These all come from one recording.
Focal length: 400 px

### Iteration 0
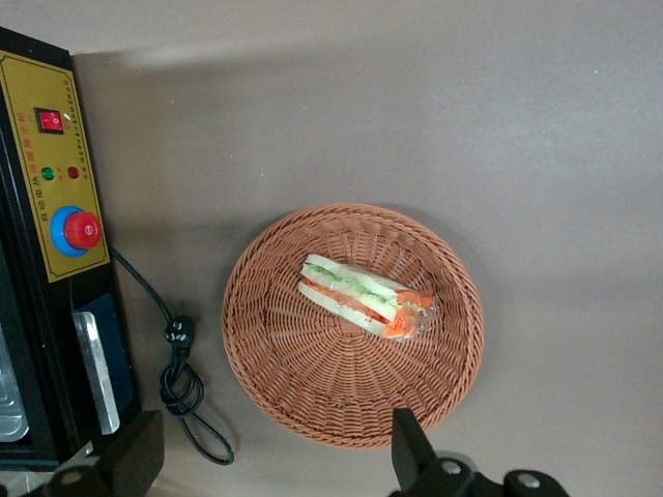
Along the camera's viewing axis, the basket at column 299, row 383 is 495 millimeters out.
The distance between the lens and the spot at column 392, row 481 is 522 millimeters.
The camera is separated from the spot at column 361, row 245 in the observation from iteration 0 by 470 millimeters.
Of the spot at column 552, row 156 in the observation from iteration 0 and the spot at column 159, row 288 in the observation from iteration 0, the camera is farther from the spot at column 159, row 288 in the observation from iteration 0.

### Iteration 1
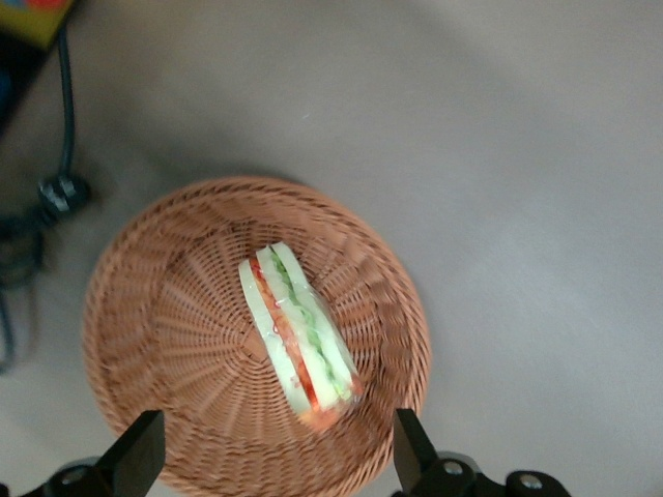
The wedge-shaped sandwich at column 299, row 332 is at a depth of 292 millimeters.

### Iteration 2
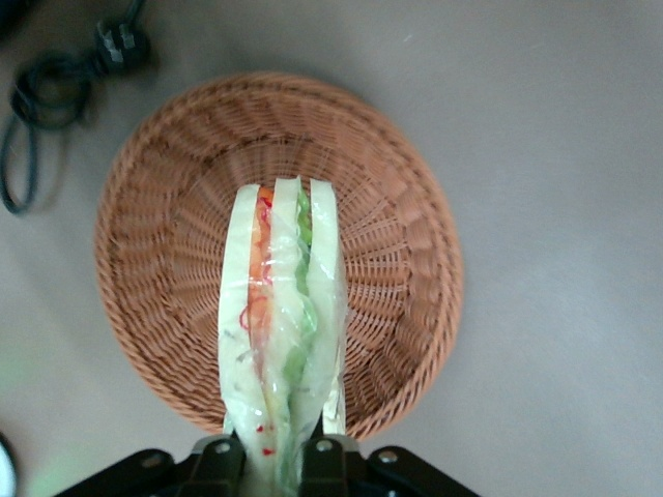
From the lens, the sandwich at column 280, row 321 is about 126 millimeters away.
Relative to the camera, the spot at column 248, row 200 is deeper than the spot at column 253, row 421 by 24 millimeters.
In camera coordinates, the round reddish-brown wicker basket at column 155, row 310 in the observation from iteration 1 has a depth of 358 millimeters.
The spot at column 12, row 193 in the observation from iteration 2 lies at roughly 381 millimeters from the camera.
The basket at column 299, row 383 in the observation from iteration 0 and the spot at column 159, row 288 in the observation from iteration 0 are 225 millimeters apart.
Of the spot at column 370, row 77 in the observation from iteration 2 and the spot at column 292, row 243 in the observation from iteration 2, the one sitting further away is the spot at column 370, row 77 in the observation from iteration 2.
